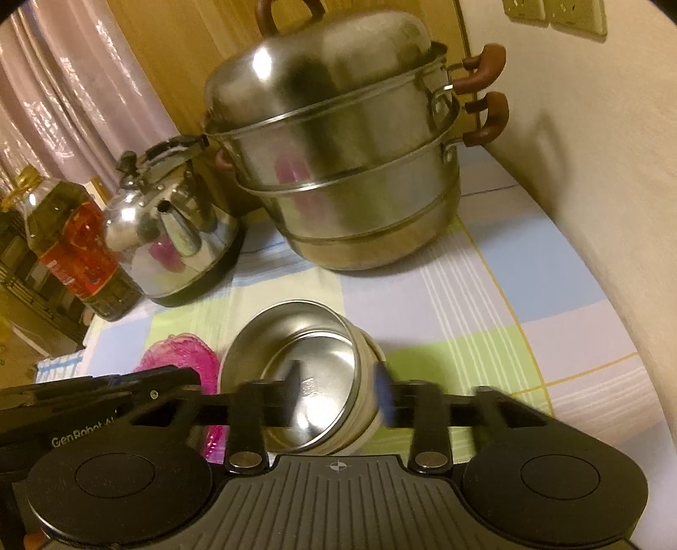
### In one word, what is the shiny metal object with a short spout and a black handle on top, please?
Kettle

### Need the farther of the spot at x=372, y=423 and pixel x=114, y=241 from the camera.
Pixel x=114, y=241.

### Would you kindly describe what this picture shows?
A black robotic gripper faces a table with a checked cloth, holding metal bowls, a pink item, a large stacked steel steamer pot, a kettle and a bottle of dark liquid.

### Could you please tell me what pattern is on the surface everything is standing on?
Pastel plaid checks

